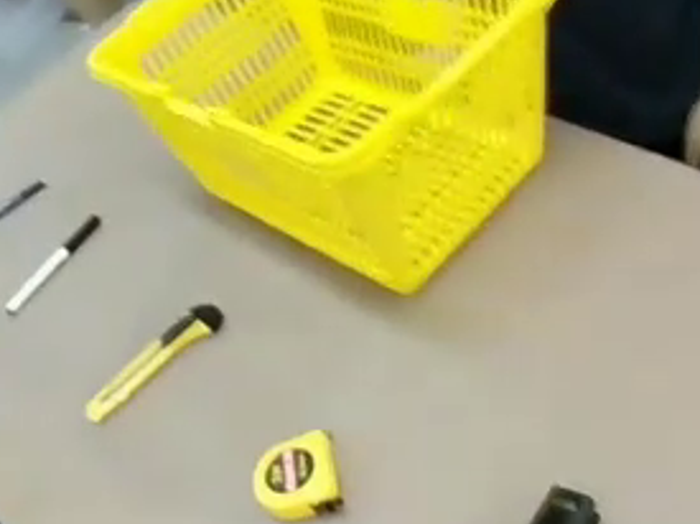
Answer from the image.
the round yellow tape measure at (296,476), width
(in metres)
0.059 m.

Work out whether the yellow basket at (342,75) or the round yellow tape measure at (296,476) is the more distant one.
The yellow basket.

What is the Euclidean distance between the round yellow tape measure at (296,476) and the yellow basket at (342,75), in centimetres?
46.5 cm.

